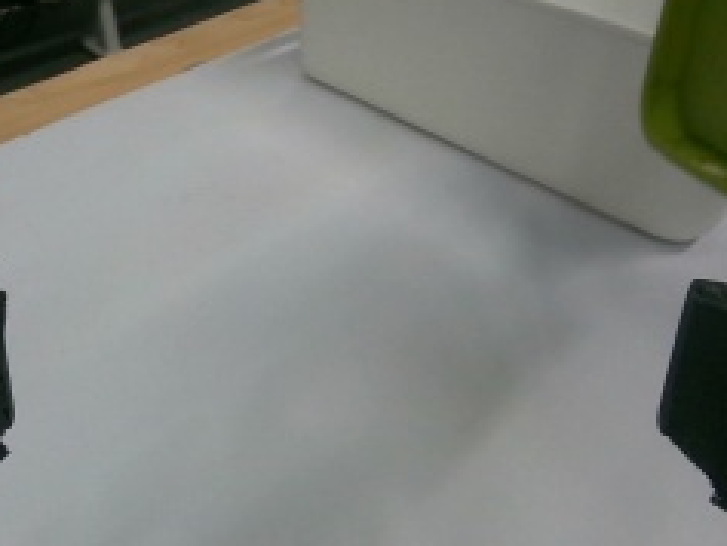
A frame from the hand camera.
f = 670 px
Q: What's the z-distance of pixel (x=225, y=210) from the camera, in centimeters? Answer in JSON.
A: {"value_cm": 33.7}
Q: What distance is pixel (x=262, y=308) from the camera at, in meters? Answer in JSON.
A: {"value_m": 0.288}
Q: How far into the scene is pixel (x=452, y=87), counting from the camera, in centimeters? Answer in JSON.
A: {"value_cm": 36.7}
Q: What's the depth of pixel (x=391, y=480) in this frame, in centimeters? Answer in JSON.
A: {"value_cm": 23.4}
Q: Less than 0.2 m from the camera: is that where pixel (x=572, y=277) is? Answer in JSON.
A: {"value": false}
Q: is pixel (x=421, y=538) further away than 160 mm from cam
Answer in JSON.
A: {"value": true}
